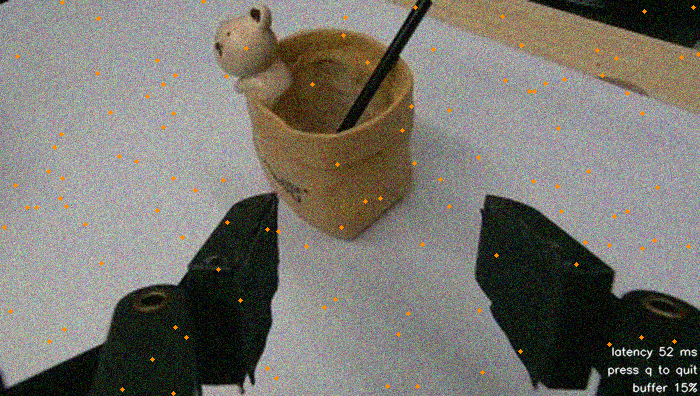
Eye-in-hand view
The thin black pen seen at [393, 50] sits 17.6 cm from the camera.
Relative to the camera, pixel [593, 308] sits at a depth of 7.0 cm.
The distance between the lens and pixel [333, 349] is 18.6 cm.
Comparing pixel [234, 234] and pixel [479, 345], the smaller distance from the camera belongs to pixel [234, 234].
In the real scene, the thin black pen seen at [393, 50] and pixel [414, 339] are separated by 12.6 cm, point to point.
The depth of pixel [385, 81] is 19.7 cm.
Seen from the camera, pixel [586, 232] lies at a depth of 20.7 cm.
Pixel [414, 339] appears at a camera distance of 18.5 cm.
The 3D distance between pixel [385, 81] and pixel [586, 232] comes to 12.3 cm.
